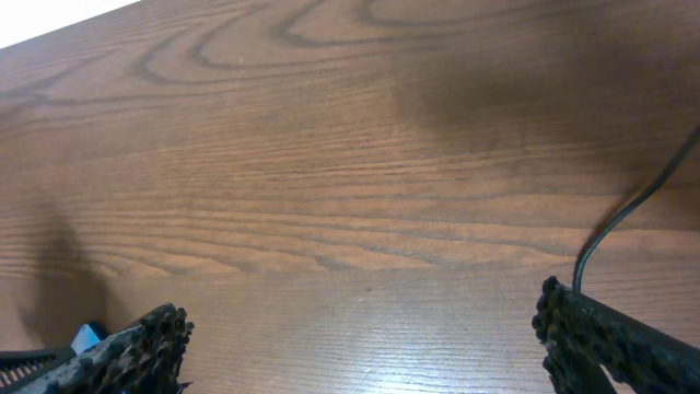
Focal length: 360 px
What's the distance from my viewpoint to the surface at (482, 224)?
27.9 centimeters
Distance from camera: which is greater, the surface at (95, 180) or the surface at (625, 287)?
the surface at (95, 180)
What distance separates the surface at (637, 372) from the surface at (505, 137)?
24.8 centimeters
